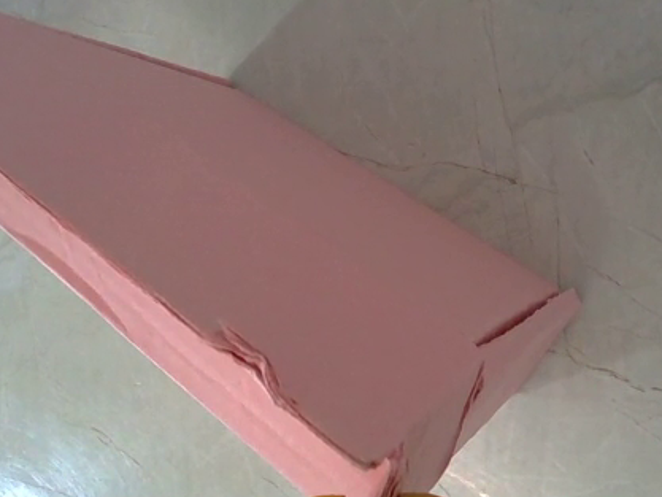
Determine whether the spot at pixel (337,405) or the spot at pixel (600,146) is closer to the camera.
I'd say the spot at pixel (337,405).
So how far away from us is the spot at pixel (218,283) in this picture?
Approximately 88 millimetres.
Now determine: the spot at pixel (175,162) or the spot at pixel (631,270), which is farther from the camera?
the spot at pixel (631,270)
Along the viewing direction, how far away is the spot at pixel (559,191)?
About 190 millimetres from the camera.
What distance is the spot at pixel (545,265) from the camera at?
Depth: 192 millimetres.
Checking: how far is the spot at pixel (631,270) from the spot at pixel (175,162)?
Around 135 millimetres.
